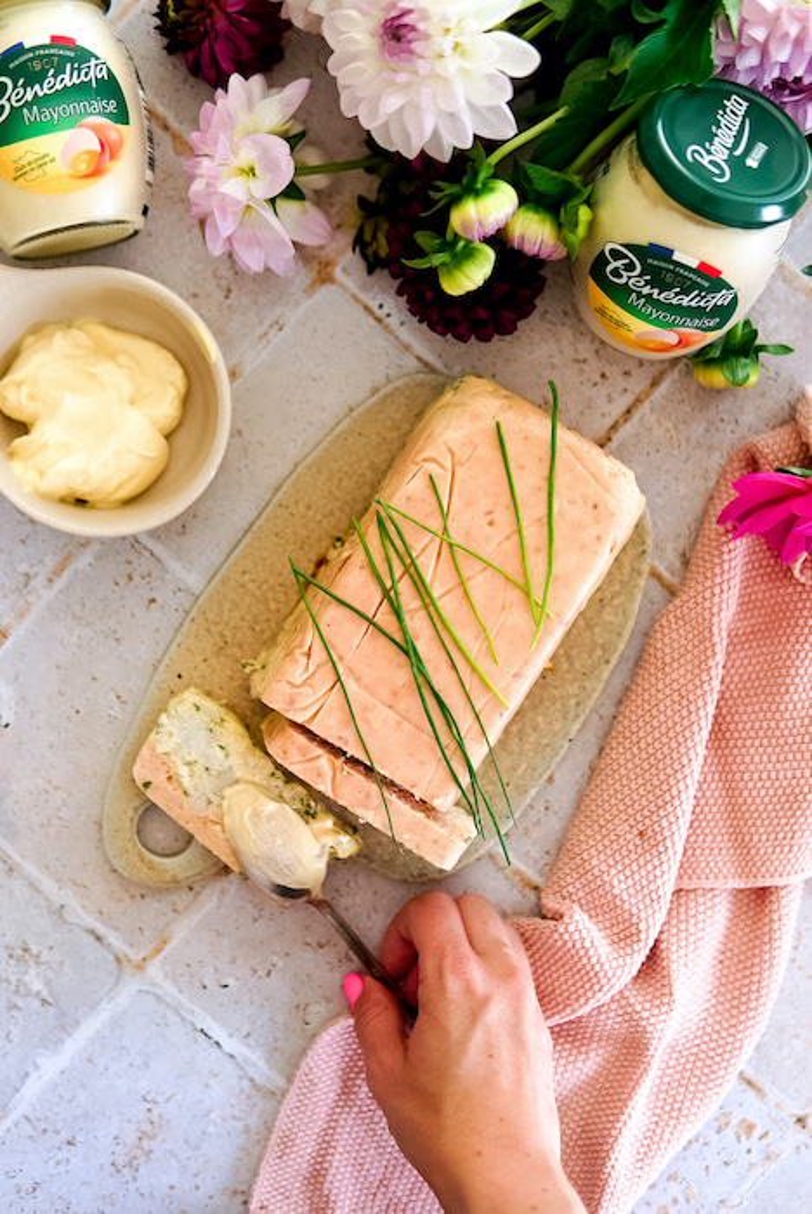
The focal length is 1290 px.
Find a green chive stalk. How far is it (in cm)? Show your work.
Pixel: (457, 672)
Endpoints: (391, 519), (509, 862)
Apparent size = √((509 - 391)² + (862 - 519)²) = 363 px
Real size ≈ 16.3 cm
Distance = focal length · real size / apparent size = 1290 · 16.3 / 363 = 57.9 cm
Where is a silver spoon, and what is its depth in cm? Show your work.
Pixel: (342, 930)
Endpoints: (247, 873), (415, 1008)
Apparent size = √((415 - 247)² + (1008 - 873)²) = 216 px
Real size ≈ 10.6 cm
Distance = focal length · real size / apparent size = 1290 · 10.6 / 216 = 63.3 cm
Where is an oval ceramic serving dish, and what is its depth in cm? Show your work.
Pixel: (271, 599)
Endpoints: (136, 713), (646, 531)
Apparent size = √((646 - 136)² + (713 - 531)²) = 542 px
Real size ≈ 26.3 cm
Distance = focal length · real size / apparent size = 1290 · 26.3 / 542 = 62.6 cm
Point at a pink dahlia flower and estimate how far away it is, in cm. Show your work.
Pixel: (252, 177)
Endpoints: (238, 77), (262, 269)
Apparent size = √((262 - 238)² + (269 - 77)²) = 193 px
Real size ≈ 8.4 cm
Distance = focal length · real size / apparent size = 1290 · 8.4 / 193 = 56.1 cm
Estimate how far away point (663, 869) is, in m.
0.620
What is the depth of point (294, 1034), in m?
0.646
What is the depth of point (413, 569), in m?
0.577
